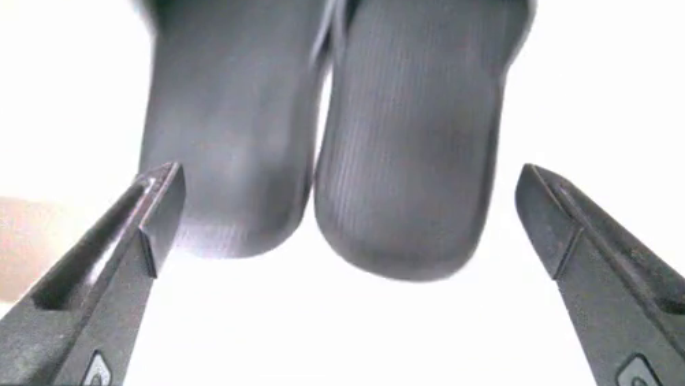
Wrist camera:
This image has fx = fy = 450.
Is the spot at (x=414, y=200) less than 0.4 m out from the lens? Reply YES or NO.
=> YES.
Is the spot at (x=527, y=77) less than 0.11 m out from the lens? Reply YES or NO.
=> NO.
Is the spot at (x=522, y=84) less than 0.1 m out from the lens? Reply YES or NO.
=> NO.
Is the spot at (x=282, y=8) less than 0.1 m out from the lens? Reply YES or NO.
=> NO.
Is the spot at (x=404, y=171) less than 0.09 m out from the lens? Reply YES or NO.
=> NO.
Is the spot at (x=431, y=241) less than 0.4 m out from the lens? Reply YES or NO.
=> YES.
